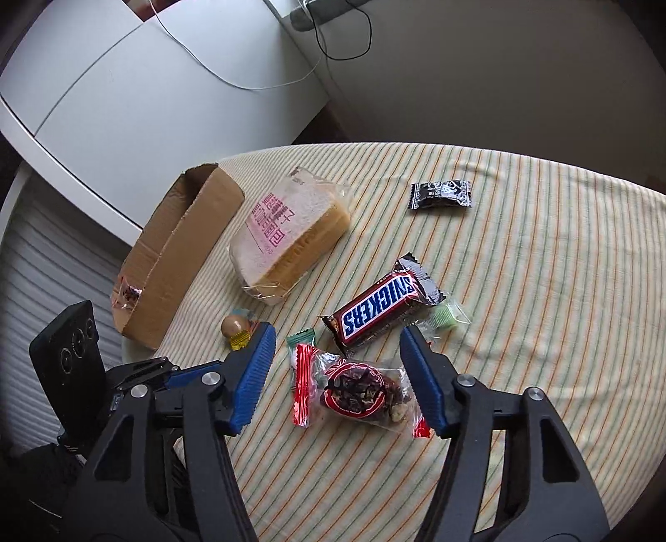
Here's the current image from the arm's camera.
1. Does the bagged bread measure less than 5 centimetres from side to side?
no
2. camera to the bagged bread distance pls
about 18.8 centimetres
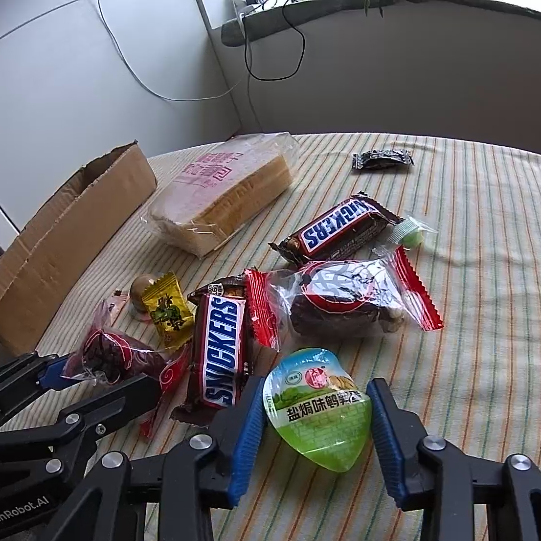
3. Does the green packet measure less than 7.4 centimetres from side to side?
yes
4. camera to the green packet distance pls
about 10.9 centimetres
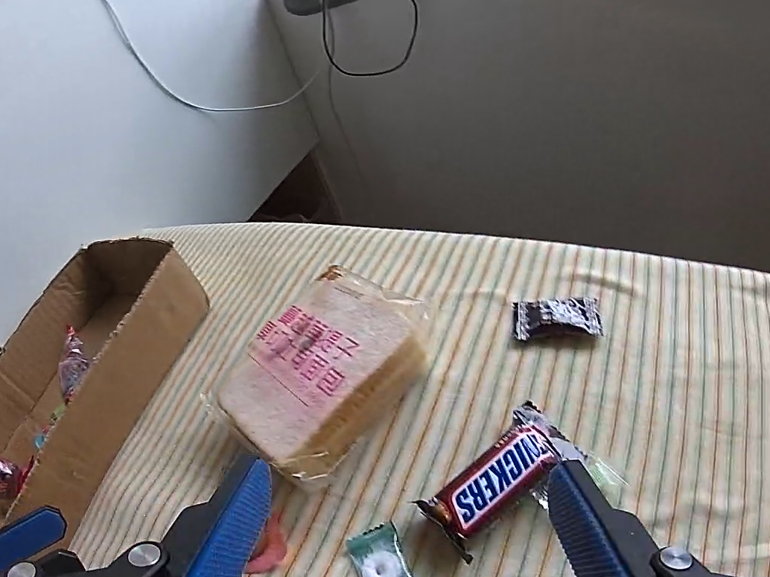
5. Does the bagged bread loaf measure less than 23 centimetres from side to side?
yes
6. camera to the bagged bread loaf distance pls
about 22.2 centimetres
